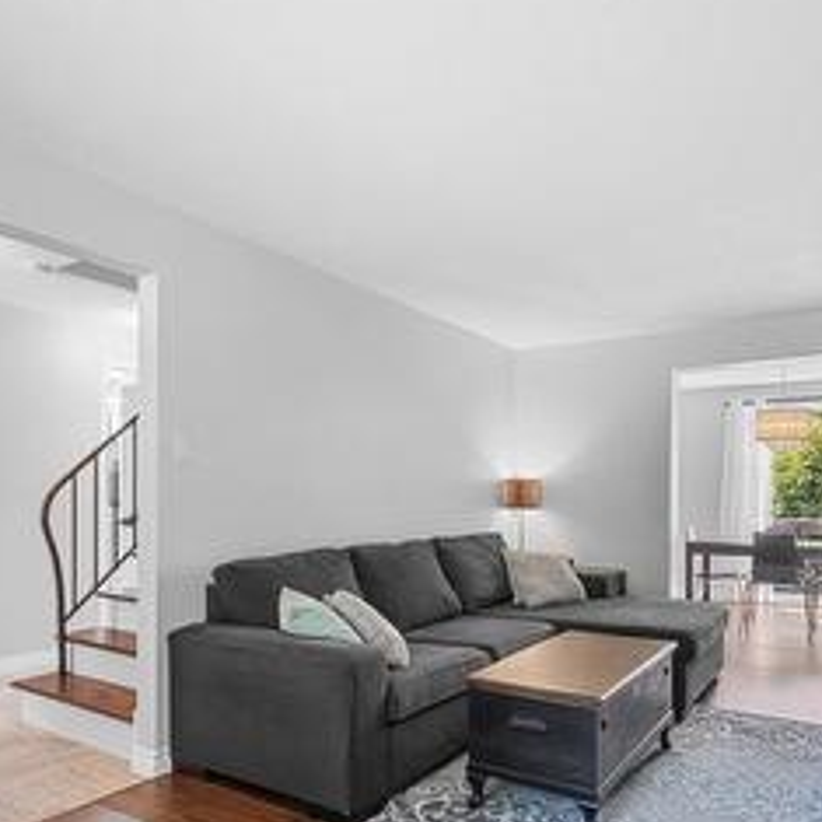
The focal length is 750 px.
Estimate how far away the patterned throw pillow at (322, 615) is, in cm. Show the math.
Endpoints: (277, 610), (361, 639)
Physical size ≈ 35.5 cm
Size in the image = √((361 - 277)² + (639 - 610)²) = 89 px
Distance = focal length · physical size / size in the image = 750 · 35.5 / 89 = 299.2 cm
